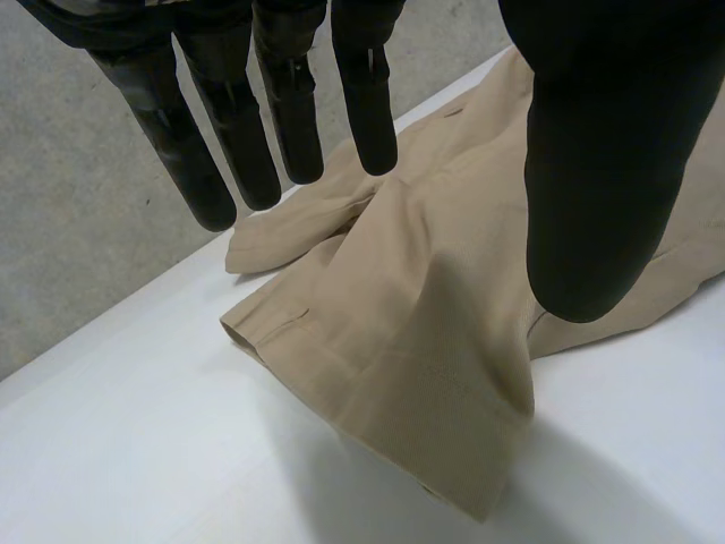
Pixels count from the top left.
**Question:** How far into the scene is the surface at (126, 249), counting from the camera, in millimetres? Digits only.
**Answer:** 660

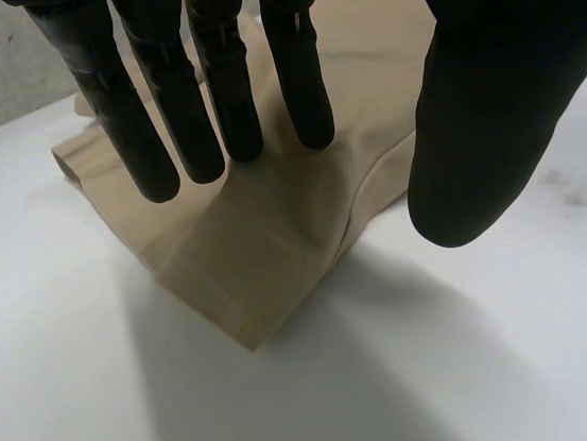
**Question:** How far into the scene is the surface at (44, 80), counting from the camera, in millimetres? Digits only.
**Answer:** 617

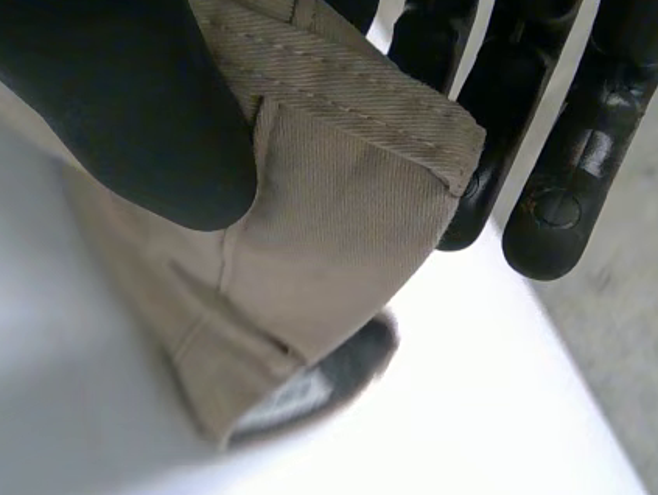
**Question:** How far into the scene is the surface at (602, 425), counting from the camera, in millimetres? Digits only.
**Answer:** 635

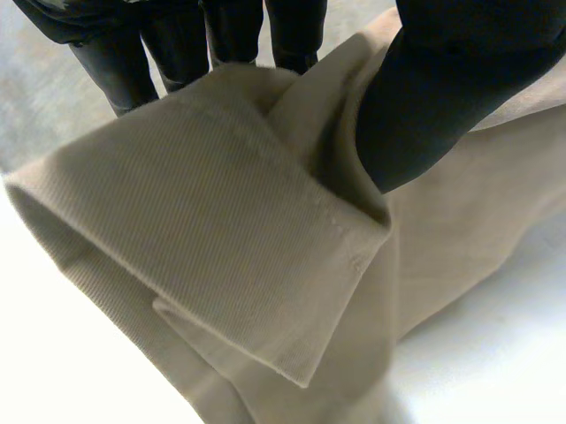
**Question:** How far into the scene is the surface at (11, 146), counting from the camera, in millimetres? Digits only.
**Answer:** 649

